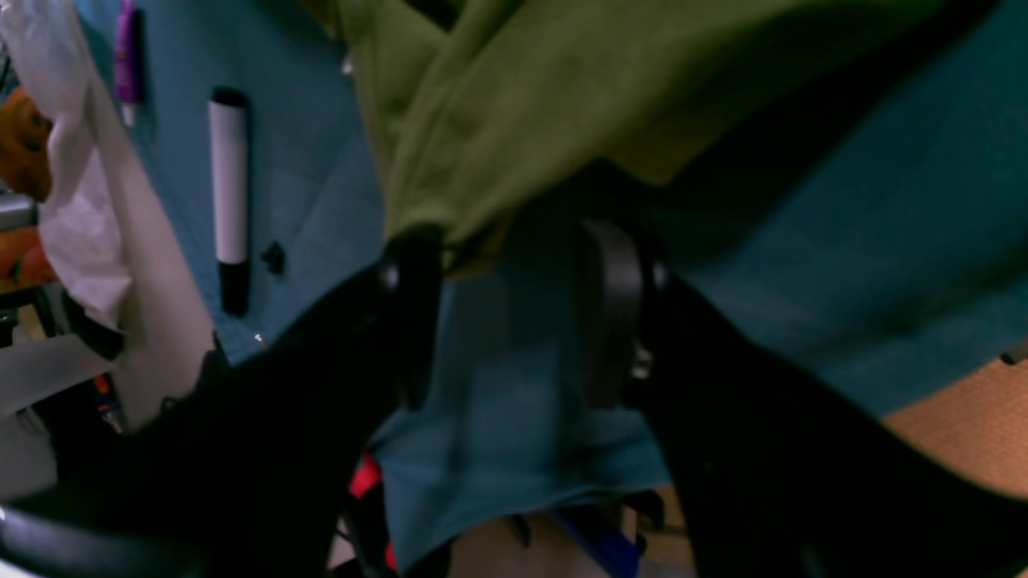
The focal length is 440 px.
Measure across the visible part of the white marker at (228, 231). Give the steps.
Real span ≈ 14.5 cm
Opposite edges: (228, 88), (229, 313)
Span in the image = √((229 - 228)² + (313 - 88)²) = 225 px
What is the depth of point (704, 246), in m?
0.127
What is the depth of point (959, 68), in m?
0.088
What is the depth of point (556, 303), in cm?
16.2
